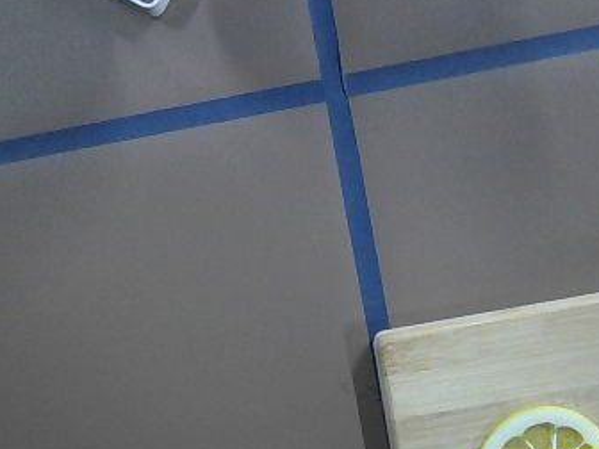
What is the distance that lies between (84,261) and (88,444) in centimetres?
8.2

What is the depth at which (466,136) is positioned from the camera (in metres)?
0.369

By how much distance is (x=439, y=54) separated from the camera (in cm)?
37.1

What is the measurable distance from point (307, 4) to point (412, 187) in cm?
9.2

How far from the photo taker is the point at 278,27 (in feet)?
1.218

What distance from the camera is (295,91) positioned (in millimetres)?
370

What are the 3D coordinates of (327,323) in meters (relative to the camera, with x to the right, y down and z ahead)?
(0.012, 0.044, 0.365)

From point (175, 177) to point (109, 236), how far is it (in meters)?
0.039

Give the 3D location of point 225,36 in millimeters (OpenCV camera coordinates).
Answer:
(-32, -82, 371)

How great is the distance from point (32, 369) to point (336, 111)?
0.581 ft

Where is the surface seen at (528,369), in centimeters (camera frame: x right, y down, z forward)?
(9.7, 6.2, 34.9)

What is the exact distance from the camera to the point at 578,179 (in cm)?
36.8

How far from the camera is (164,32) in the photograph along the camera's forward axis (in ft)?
1.217

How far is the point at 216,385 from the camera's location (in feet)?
1.193

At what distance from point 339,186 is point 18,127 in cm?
14.4

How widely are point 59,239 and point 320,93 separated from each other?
13.2 cm

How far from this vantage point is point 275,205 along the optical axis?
368 mm

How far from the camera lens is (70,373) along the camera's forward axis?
36.4 cm
